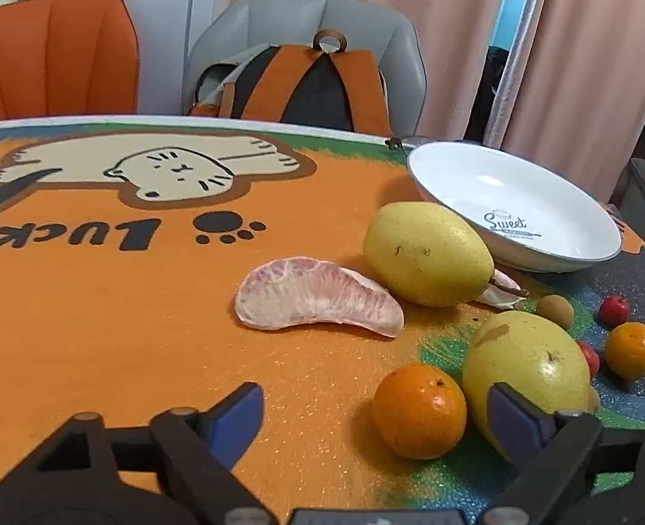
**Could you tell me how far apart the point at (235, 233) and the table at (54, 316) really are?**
about 14.1 cm

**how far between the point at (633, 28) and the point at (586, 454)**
about 201.7 cm

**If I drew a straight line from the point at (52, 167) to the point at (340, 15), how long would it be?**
about 68.0 cm

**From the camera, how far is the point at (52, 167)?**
about 36.9 cm

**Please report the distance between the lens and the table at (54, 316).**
about 22.3 cm

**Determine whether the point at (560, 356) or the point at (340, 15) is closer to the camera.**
the point at (560, 356)

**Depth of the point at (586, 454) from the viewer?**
about 6.9 cm

